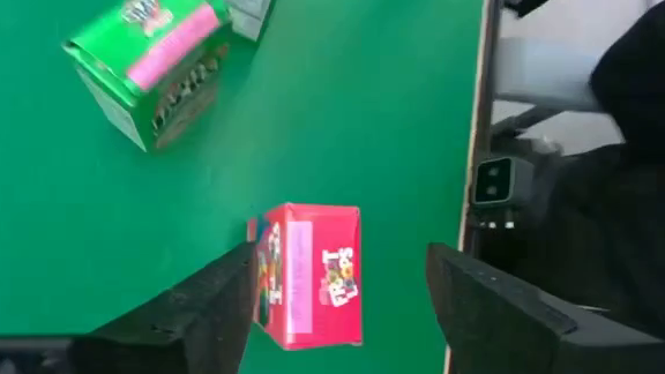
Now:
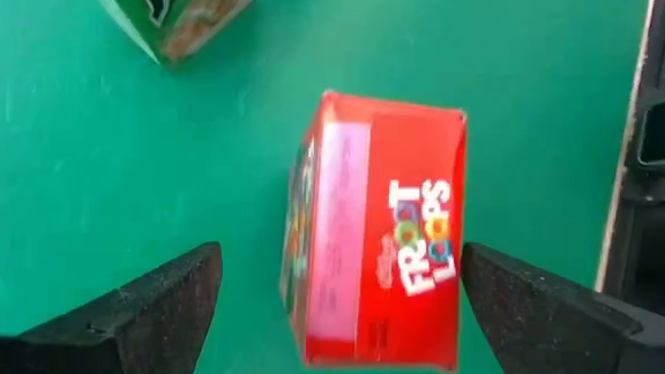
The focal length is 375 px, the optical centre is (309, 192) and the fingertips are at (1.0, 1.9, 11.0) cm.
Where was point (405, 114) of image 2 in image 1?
[329, 215]
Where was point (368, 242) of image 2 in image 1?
[314, 283]
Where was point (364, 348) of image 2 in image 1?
[316, 336]
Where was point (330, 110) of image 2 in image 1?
[290, 214]
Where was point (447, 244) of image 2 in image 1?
[352, 279]
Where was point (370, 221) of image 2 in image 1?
[314, 271]
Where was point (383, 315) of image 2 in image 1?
[324, 319]
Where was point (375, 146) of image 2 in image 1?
[315, 232]
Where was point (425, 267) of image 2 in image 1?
[343, 292]
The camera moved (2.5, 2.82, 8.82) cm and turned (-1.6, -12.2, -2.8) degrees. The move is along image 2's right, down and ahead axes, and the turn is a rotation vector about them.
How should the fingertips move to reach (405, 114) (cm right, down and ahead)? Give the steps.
Same point in image 1: (329, 215)
Lens distortion: small
Corrected for the turn = (329, 215) rotated by (1.6, 12.2, 2.8) degrees = (410, 208)
Disparity in y = 208 − 114 = 94 px
Pixels from centre = 208 − 192 = 16 px
Depth = (focal length × move down − pixels from centre × move ahead) / disparity = (375 × 2.82 − 16 × 8.82) / 94 = (1057.5 − 141.12) / 94 = 916.38 / 94 = 9.7 cm
Right of the camera = (x − centre x) × depth / focal length = (405 − 309) × 9.7 / 375 = 2.5 cm
Down from the camera = (y − centre y) × depth / focal length = (114 − 192) × 9.7 / 375 = -2.0 cm
Offset = (right, down, depth) − fingertips = (2.5, -2.0, 9.7) − (1.0, 1.9, 11.0) = (1.5, -3.9, -1.3) cm
If I closed now, would that point be between the fingertips? no
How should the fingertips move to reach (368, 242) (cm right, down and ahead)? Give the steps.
Same point in image 1: (314, 283)
Lens distortion: small
Corrected for the turn = (314, 283) rotated by (1.6, 12.2, 2.8) degrees = (391, 276)
Disparity in y = 276 − 242 = 34 px
Pixels from centre = 276 − 192 = 84 px
Depth = (focal length × move down − pixels from centre × move ahead) / disparity = (375 × 2.82 − 84 × 8.82) / 34 = (1057.5 − 740.88) / 34 = 316.62 / 34 = 9.3 cm
Right of the camera = (x − centre x) × depth / focal length = (368 − 309) × 9.3 / 375 = 1.5 cm
Down from the camera = (y − centre y) × depth / focal length = (242 − 192) × 9.3 / 375 = 1.2 cm
Offset = (right, down, depth) − fingertips = (1.5, 1.2, 9.3) − (1.0, 1.9, 11.0) = (0.5, -0.7, -1.7) cm
If I closed now, would that point be between the fingertips? maybe
